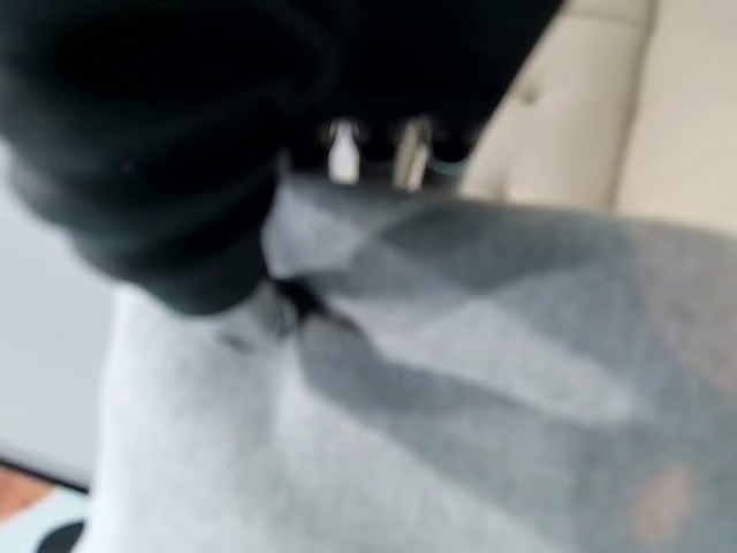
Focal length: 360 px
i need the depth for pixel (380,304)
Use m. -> about 0.090 m
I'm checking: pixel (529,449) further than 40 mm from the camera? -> yes
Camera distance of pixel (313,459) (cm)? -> about 8.7 cm
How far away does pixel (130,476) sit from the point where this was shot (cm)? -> about 9.5 cm
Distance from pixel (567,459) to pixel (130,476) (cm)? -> about 10.6 cm
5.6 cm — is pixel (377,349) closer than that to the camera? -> no
